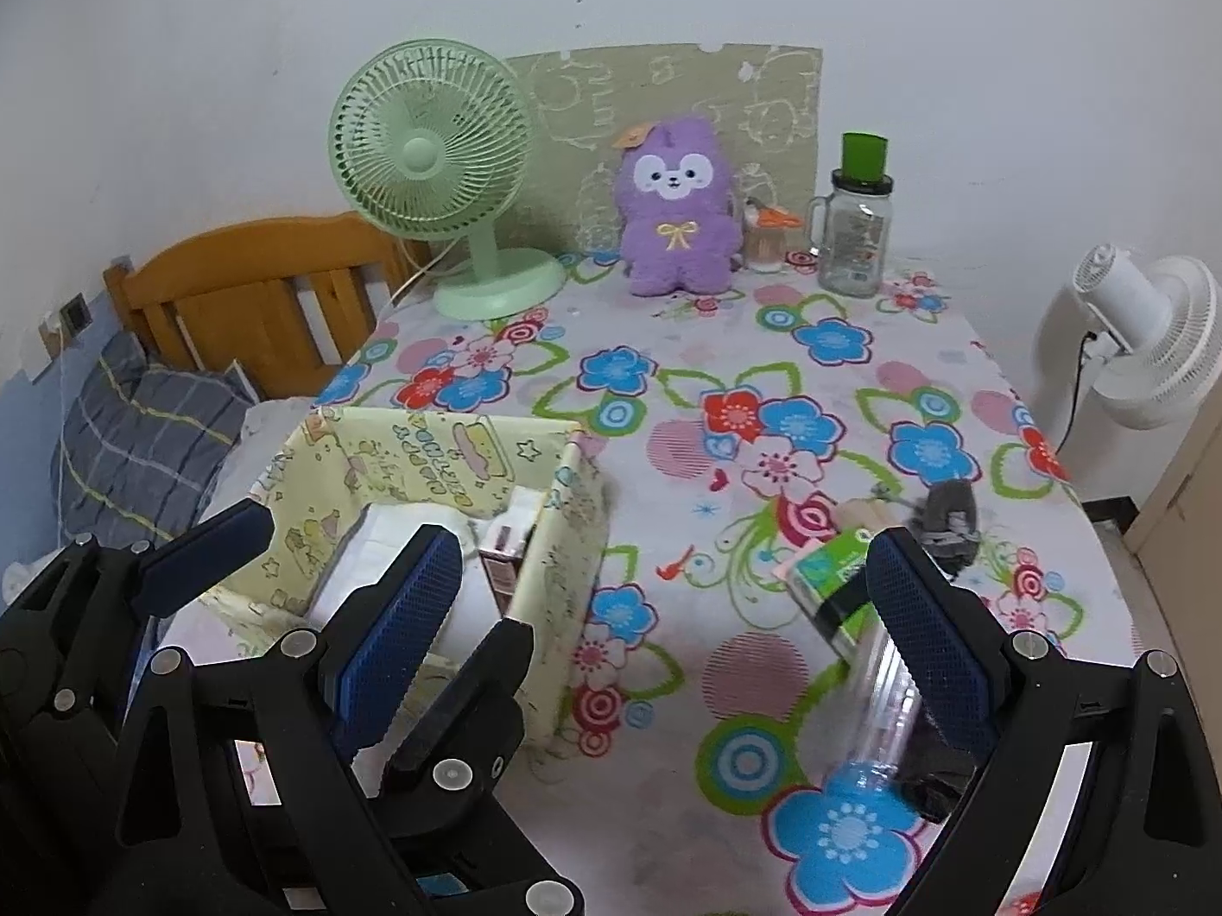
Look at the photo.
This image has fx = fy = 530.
nearer item, the purple plush located at (683, 236) vs the yellow box located at (352, 458): the yellow box
the purple plush located at (683, 236) span across: 12.7 centimeters
the green desk fan located at (433, 123) depth value: 42.4 centimeters
